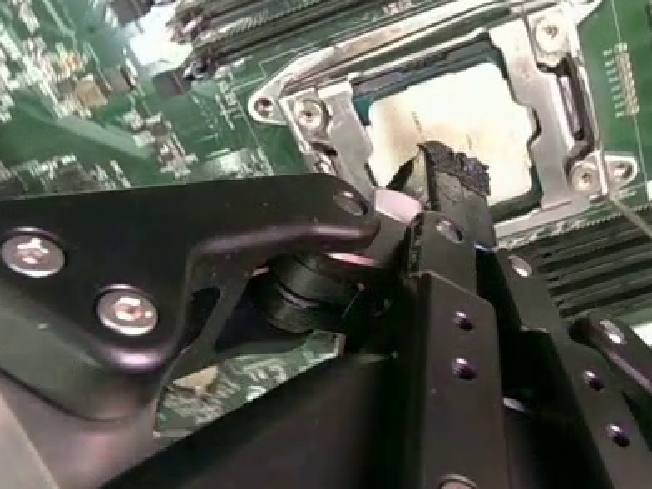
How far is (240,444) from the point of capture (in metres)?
0.07

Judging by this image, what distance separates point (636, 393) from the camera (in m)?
0.10

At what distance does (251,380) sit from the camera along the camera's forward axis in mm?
251

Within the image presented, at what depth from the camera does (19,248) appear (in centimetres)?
7.2

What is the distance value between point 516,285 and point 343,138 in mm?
86

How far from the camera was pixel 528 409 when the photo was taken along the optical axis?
0.09 m

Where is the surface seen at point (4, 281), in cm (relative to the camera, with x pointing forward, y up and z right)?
(6.7, -0.4, -3.1)

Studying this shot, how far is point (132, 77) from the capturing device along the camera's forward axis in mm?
191

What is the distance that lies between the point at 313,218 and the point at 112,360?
4.7 centimetres

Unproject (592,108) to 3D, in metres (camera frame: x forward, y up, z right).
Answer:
(0.179, 0.038, 0.075)

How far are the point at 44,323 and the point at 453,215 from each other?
0.306 feet

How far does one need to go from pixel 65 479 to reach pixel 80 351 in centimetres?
1.2

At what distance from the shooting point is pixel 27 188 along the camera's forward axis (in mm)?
214

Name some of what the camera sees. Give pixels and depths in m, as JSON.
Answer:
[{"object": "cpu cover", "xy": [541, 77], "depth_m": 0.172}]

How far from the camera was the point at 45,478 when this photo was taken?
6.4 centimetres

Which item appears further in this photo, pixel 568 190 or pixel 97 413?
pixel 568 190

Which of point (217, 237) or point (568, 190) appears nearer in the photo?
point (217, 237)

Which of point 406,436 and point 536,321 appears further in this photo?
point 536,321
